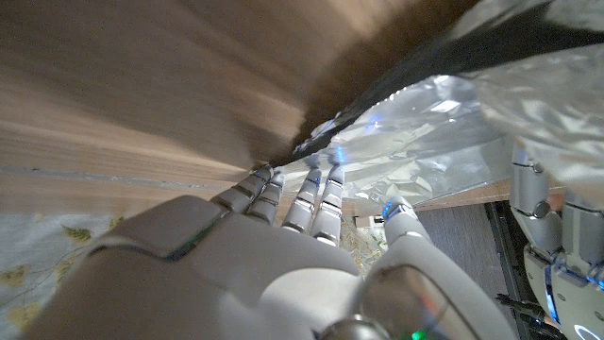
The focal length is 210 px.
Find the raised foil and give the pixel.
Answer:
[444, 132]

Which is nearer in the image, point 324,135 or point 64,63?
point 64,63

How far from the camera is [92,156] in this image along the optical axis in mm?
130

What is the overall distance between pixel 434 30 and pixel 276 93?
0.188ft

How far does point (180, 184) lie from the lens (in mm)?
199

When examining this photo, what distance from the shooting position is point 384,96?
85 millimetres

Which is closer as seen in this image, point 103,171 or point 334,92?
point 334,92

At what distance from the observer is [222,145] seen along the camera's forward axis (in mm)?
128

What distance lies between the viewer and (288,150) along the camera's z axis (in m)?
0.140

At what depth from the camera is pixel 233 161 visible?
0.153m

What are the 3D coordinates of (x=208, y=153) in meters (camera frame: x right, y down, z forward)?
(-0.064, -0.015, 0.137)

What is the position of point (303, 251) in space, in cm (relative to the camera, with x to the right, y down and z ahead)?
(-0.1, 2.2, 6.8)

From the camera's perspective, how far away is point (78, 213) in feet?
0.973

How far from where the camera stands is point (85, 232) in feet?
1.129

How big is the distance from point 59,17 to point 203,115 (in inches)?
1.89

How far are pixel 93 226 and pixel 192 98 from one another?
422mm

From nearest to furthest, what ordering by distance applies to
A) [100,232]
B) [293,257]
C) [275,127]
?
[293,257] < [275,127] < [100,232]
